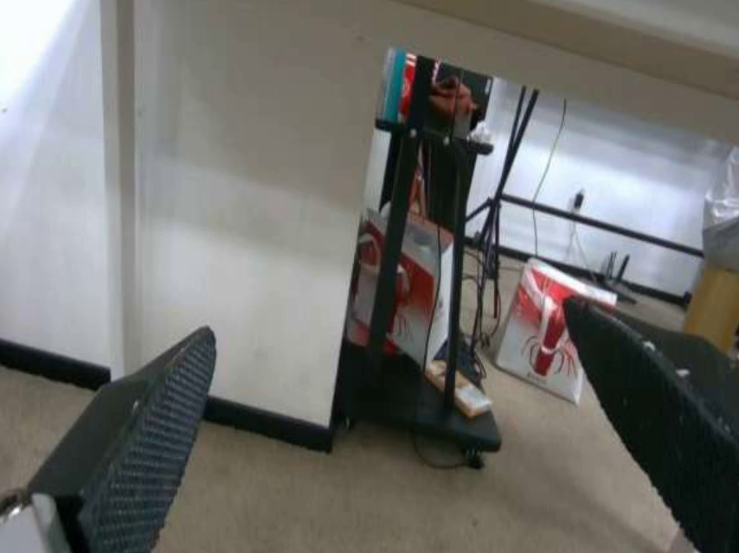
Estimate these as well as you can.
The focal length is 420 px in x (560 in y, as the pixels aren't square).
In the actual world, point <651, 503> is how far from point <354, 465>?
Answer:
Roughly 80.1cm.
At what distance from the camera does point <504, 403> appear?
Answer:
Its depth is about 133.3cm.
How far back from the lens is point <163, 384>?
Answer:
8.4cm, roughly.
